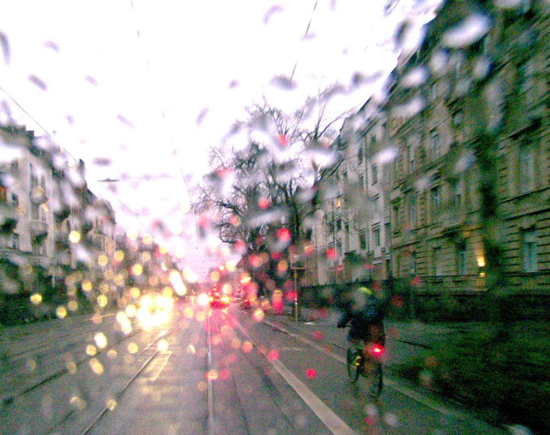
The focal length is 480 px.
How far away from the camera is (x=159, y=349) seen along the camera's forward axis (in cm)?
1296

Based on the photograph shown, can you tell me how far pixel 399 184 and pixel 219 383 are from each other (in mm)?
34009

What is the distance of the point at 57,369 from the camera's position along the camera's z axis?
31.0ft

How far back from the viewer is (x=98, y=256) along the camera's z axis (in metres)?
70.1

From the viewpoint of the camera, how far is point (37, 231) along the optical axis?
43317 mm

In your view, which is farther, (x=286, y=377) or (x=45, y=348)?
(x=45, y=348)

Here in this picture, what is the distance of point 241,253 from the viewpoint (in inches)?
2640

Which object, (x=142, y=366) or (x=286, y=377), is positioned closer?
(x=286, y=377)

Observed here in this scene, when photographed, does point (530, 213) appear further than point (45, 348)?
Yes

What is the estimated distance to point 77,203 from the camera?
202 feet

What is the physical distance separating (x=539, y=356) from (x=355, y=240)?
4295 centimetres

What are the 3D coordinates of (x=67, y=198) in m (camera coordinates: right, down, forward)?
(-25.92, -2.45, 57.40)

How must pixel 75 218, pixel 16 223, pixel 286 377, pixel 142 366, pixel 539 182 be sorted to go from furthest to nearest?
pixel 75 218
pixel 16 223
pixel 539 182
pixel 142 366
pixel 286 377

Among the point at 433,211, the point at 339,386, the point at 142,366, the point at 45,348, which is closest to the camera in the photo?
the point at 339,386

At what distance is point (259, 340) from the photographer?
1540 cm

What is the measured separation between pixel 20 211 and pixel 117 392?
40877 mm

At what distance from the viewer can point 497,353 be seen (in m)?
8.03

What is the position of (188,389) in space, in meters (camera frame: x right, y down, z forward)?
(-1.43, 2.73, 7.41)

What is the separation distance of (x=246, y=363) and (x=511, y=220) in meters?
19.6

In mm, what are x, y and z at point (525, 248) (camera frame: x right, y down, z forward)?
(11392, 1662, 24813)

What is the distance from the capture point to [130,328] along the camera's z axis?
69.6ft

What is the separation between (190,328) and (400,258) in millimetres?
23416

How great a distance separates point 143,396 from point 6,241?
37044 mm
